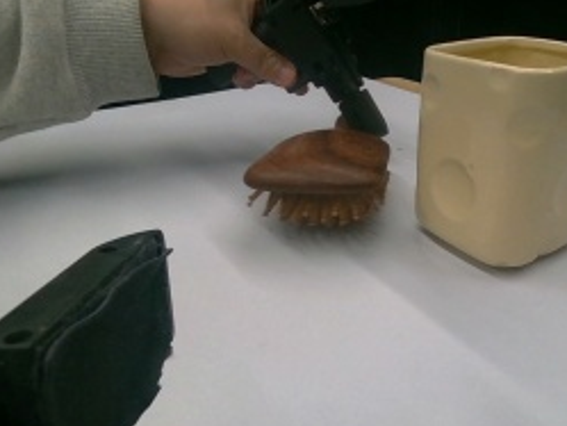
Euclidean distance the spot at (226, 101) to the brush seen at (319, 162) ... 34 cm
the spot at (137, 144) camera distance ... 48 cm
straight-line distance the spot at (492, 215) to the spot at (137, 144) ... 35 cm
the spot at (467, 1) range from camera ... 142 cm
